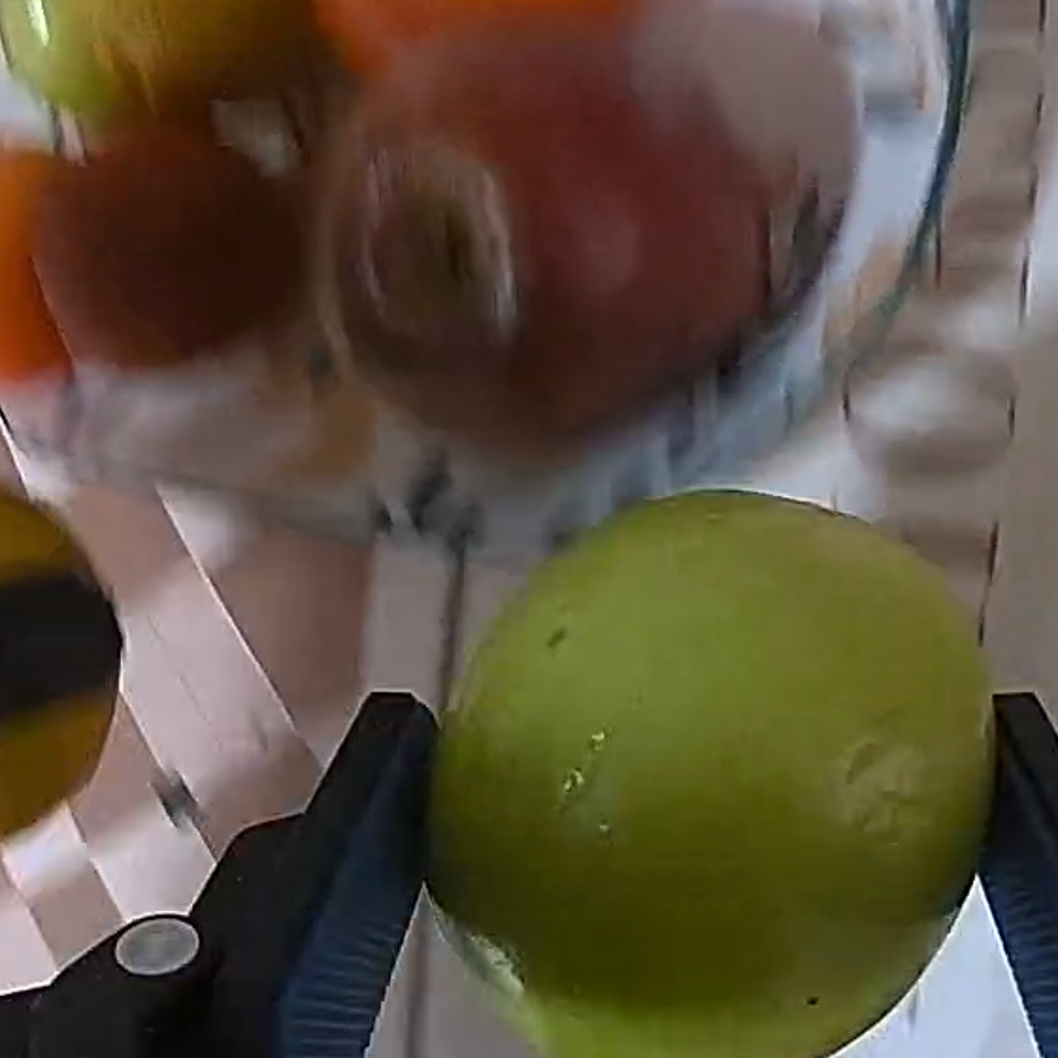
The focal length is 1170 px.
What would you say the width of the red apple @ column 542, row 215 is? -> around 6.4 centimeters
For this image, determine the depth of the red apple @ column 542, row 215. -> around 14.8 centimeters
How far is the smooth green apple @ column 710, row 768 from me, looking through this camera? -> around 9.6 centimeters
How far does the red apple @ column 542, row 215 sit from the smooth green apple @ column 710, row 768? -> around 7.9 centimeters
